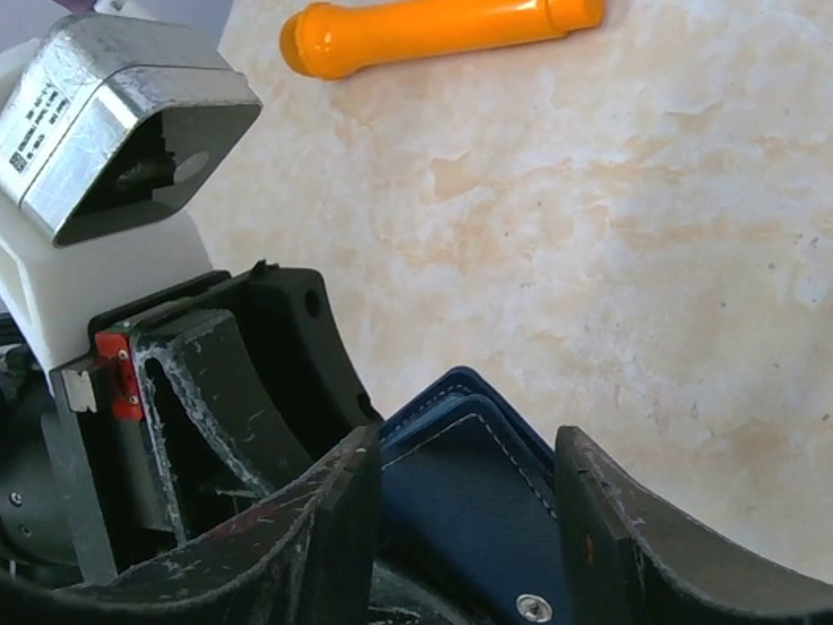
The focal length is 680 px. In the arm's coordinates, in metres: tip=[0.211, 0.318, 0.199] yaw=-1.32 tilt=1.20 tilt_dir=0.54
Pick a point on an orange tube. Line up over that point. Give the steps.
Orange tube: at (339, 40)
Where the gripper would land: (468, 439)
Offset right in the image ≈ -0.207 m
Offset up in the image ≈ 0.276 m
Image right, in the arm's axes = (cos(yaw), sin(yaw)) = (cos(-1.32), sin(-1.32)) = (0.248, -0.969)
Image up, in the arm's axes = (-sin(yaw), cos(yaw)) = (0.969, 0.248)
Move = offset right · image right + offset up · image up = -0.207 · (0.248, -0.969) + 0.276 · (0.969, 0.248) = (0.216, 0.269) m
New position = tip + move = (0.211, 0.318) + (0.216, 0.269) = (0.427, 0.587) m
Length of the move = √(0.216² + 0.269²) = 0.345 m
Lined up before moving (within 0.02 m)? 0.345 ≥ 0.02, so no
